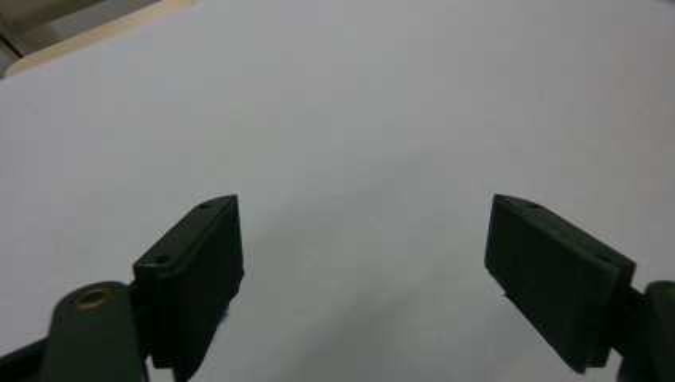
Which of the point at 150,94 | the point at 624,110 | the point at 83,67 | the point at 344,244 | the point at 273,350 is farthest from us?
the point at 83,67

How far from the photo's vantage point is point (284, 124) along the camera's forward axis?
21.1cm

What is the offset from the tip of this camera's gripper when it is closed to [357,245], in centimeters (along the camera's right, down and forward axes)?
(-0.1, 1.7, 4.3)

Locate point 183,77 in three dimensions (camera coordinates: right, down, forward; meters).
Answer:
(-0.116, -0.086, 0.260)

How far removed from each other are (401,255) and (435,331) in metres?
0.03

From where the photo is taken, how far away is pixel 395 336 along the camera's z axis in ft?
0.43

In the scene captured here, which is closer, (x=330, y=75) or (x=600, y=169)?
(x=600, y=169)

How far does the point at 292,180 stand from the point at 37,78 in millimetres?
272

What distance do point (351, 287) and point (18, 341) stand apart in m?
0.15

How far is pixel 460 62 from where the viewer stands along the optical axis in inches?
8.72

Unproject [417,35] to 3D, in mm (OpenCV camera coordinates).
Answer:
(58, -112, 248)

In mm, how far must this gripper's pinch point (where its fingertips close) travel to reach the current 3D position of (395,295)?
46

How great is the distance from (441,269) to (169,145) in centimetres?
17.6

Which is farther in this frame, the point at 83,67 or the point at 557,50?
the point at 83,67

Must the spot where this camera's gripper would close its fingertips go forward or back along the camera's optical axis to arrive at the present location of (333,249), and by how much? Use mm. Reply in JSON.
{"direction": "forward", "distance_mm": 43}

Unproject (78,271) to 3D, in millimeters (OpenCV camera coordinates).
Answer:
(-129, 40, 170)

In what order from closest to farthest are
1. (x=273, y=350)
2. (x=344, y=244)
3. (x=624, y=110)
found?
1. (x=273, y=350)
2. (x=344, y=244)
3. (x=624, y=110)

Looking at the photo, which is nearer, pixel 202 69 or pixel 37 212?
pixel 37 212

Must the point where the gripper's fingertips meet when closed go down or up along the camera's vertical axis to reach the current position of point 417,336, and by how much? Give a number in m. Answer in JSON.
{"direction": "down", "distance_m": 0.047}

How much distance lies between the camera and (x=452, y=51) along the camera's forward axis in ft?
0.75

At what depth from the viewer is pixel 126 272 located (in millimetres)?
166

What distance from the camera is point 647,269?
0.13 m

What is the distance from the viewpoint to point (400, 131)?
0.19m

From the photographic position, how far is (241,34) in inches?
11.27

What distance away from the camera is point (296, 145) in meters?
0.20

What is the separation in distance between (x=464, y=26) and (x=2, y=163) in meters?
0.33

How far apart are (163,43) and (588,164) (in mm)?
322
